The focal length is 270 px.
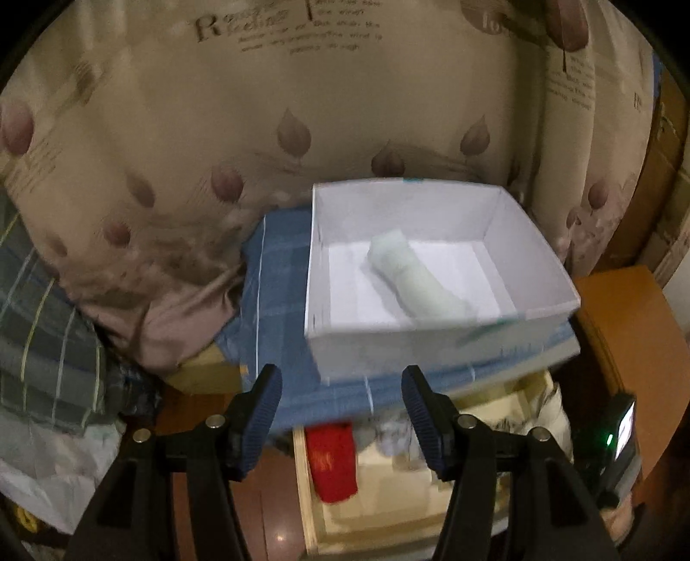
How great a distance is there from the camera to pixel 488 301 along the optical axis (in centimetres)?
34.5

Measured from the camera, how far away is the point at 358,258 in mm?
386

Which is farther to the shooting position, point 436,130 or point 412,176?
point 412,176

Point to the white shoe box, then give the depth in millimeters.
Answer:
(431,345), 229 millimeters

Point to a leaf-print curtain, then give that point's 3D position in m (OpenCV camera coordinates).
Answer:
(259,108), at (-0.112, -0.261, 0.286)

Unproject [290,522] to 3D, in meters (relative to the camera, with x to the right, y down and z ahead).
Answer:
(-0.130, 0.585, 0.497)

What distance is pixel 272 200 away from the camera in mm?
477

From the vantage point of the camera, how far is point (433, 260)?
1.297 feet

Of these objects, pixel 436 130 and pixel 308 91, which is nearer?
pixel 308 91

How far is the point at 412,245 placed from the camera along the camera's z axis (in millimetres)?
409

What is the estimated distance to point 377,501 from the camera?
12.12 inches

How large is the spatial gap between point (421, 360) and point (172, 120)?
0.446 m

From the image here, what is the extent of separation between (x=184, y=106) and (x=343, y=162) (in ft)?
0.874

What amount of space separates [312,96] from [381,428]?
47.3cm

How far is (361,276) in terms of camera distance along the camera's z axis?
370mm

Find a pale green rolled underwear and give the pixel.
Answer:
(414,276)

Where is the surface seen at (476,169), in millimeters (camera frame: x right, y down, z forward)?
(248, -235, 400)

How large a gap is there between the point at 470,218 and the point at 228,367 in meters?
0.598

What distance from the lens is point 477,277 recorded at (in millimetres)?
371
